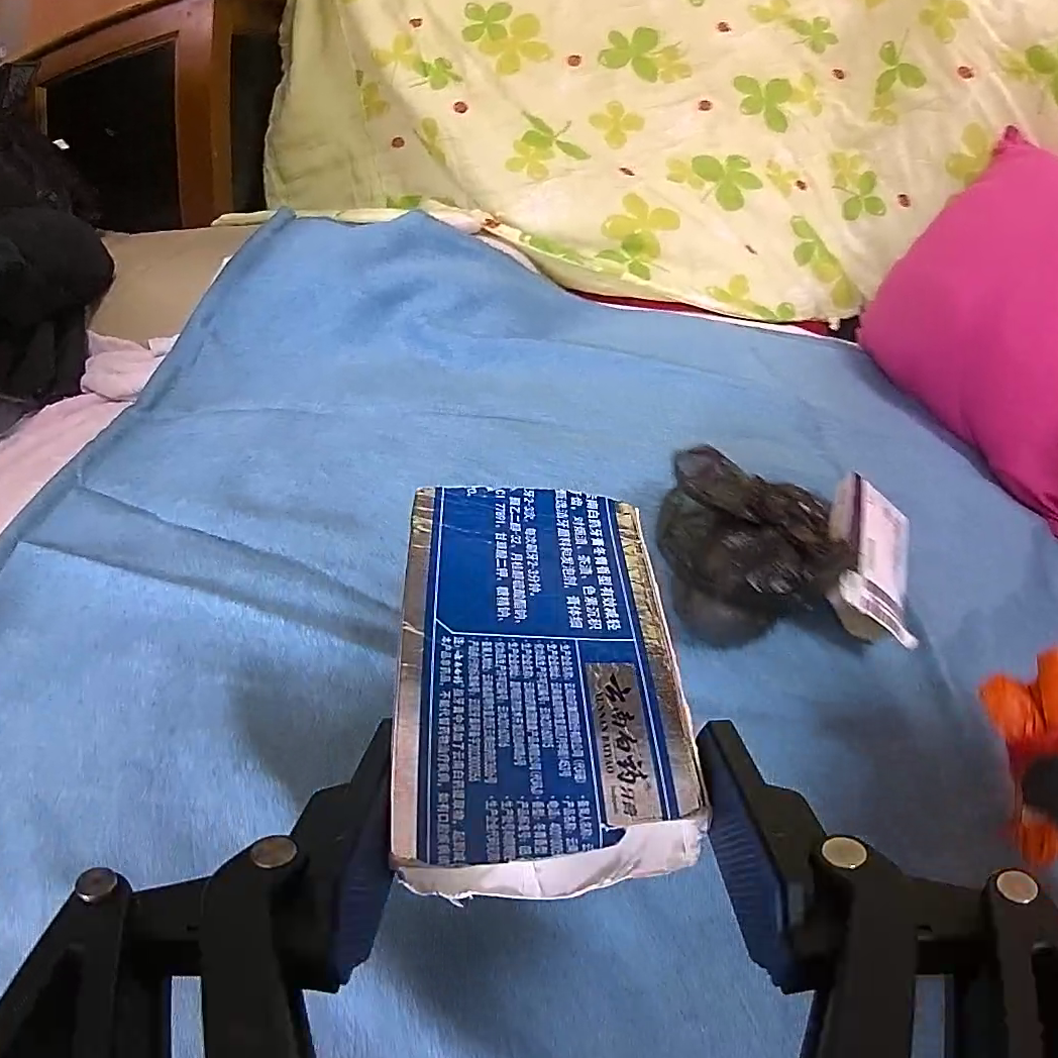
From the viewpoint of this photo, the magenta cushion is 34.8 cm away.
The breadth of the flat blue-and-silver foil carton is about 5.5 cm.
